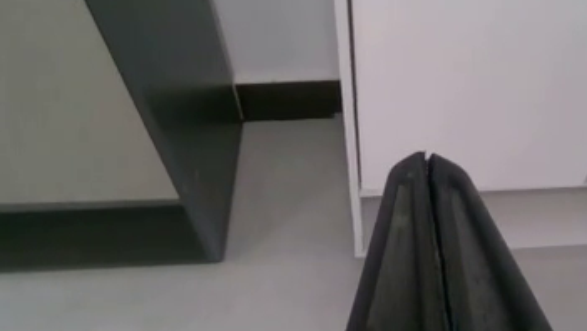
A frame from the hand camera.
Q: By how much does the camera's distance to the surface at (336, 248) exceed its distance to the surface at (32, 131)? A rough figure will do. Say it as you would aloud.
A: six inches
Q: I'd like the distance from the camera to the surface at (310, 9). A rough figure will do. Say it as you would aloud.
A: twenty-eight inches
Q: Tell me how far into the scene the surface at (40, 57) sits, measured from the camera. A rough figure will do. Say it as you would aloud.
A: eighteen inches
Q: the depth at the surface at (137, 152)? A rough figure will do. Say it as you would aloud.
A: twenty-one inches
